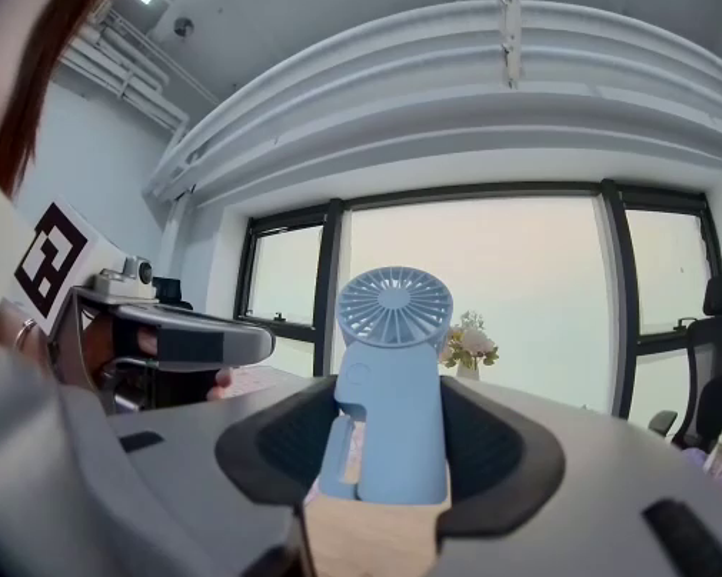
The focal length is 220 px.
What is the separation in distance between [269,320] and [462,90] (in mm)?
1860

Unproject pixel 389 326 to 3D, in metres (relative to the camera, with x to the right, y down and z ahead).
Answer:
(0.016, 0.021, 0.120)

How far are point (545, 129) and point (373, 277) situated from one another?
122.4cm

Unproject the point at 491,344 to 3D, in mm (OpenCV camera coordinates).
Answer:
(326, 149, 483)

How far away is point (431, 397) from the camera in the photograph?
0.309ft

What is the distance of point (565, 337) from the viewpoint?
79.8cm

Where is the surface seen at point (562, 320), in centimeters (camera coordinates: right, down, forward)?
(100.5, 18.3, 81.4)

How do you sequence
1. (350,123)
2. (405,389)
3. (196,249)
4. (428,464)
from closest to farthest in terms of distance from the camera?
(428,464)
(405,389)
(350,123)
(196,249)

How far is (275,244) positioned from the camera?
1738 millimetres

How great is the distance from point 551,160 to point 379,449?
1266 millimetres

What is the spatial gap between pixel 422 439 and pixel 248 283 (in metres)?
2.000

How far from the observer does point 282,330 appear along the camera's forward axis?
1.553 m

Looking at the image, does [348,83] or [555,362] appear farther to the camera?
[555,362]

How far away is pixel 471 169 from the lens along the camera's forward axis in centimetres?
91.1

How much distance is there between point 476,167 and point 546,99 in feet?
1.649

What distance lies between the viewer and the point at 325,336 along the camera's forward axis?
1335mm

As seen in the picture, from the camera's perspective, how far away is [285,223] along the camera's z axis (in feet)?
5.452

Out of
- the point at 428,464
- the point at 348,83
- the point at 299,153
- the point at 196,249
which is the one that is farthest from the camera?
the point at 196,249

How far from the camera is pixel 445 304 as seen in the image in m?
0.122

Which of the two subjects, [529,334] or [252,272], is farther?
[252,272]

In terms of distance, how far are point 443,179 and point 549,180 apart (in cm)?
61.4

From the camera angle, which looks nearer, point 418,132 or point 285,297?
point 418,132

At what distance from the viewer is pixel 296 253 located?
1.616 metres
